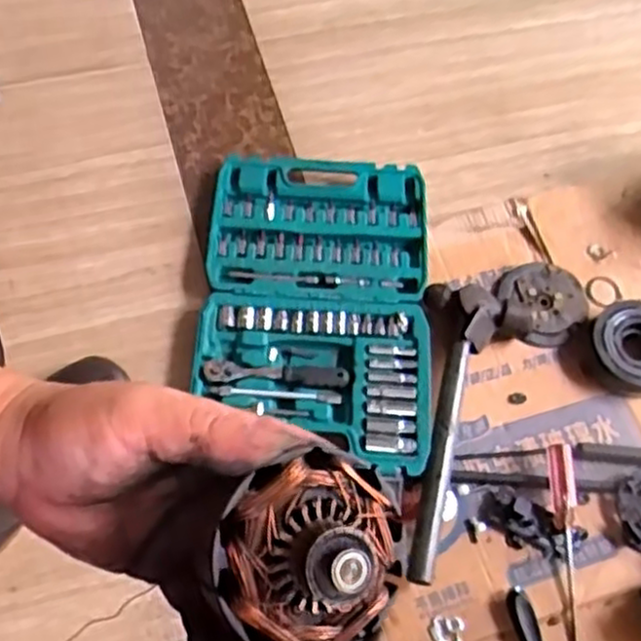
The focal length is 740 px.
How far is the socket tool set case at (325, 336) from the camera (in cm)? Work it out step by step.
Edge pixels: (386, 165), (388, 475)
Actual size: about 35.3 cm
Size in the image = sqrt((388 - 386)^2 + (475 - 165)^2) = 310 px
Depth = focal length * actual size / size in the image = 740 * 35.3 / 310 = 84.3 cm
